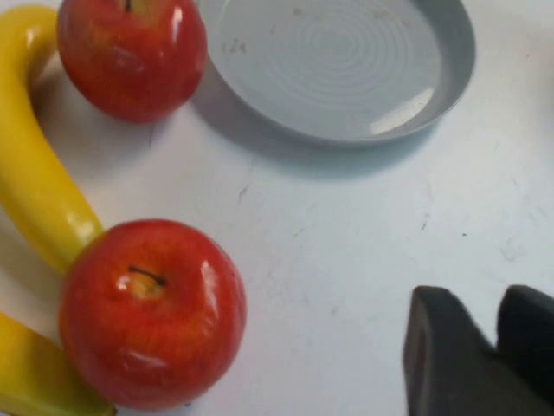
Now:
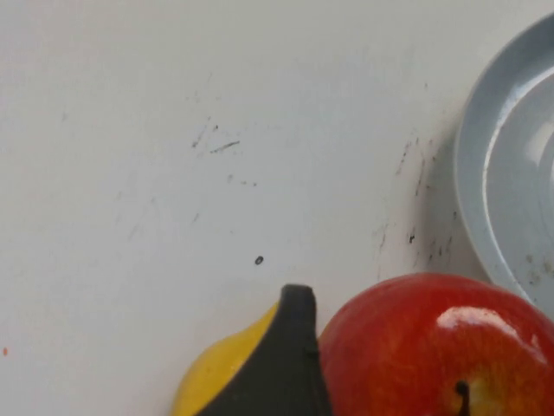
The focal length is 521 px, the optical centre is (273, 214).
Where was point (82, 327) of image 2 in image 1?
out of view
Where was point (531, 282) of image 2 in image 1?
[233, 48]
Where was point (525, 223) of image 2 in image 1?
[246, 22]
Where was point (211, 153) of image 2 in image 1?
out of view
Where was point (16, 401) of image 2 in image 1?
out of view
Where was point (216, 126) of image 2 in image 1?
out of view
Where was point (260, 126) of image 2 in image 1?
out of view
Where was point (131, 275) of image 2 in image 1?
out of view
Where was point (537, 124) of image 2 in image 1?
out of view
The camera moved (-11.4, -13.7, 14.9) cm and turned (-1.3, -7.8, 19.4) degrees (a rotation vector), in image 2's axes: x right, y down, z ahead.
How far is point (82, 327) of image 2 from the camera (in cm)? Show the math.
In image 1: out of view, so can't triangulate
Depth by eye ≈ 23.3 cm
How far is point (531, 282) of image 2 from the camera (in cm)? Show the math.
In image 1: (233, 48)
Lens distortion: small
Without the rotation = (233, 48) rotated by (1.3, 7.8, -19.4) degrees = (248, 47)
Parallax in x = 248 - 531 = -283 px
Pixels from centre = 248 - 273 = -25 px
Depth = (focal length * move right - pixels from centre * move ahead) / parallax = (521 * (-11.4) - (-25) * 14.9) / (-283) = (-5939.4 - (-372.5)) / (-283) = -5566.9 / (-283) = 19.7 cm
